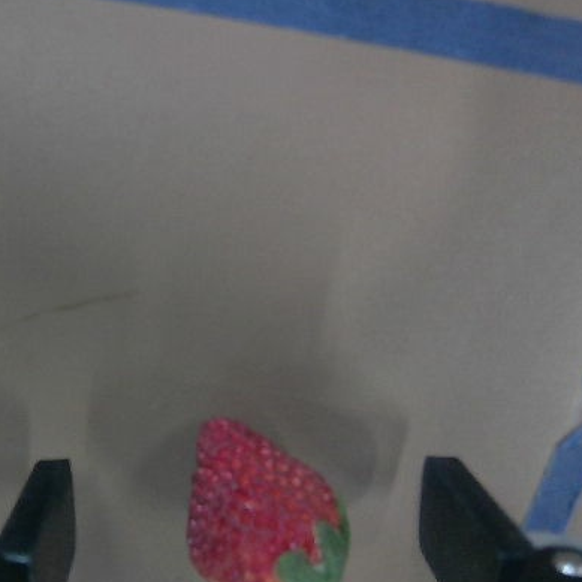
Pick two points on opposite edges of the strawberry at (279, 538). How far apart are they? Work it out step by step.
Physical size ≈ 3.3 cm
Edge pixels: (193, 481), (338, 578)
Size in the image = √((338 − 193)² + (578 − 481)²) = 174 px
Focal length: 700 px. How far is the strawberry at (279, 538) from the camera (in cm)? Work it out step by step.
Depth = focal length × physical size ÷ size in the image = 700 × 3.3 ÷ 174 = 13.3 cm
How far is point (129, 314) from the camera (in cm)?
14.1
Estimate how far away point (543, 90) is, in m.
0.123
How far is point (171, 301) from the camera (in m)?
0.139
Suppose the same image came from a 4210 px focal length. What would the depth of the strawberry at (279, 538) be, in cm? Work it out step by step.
Depth = focal length × physical size ÷ size in the image = 4210 × 3.3 ÷ 174 = 79.8 cm
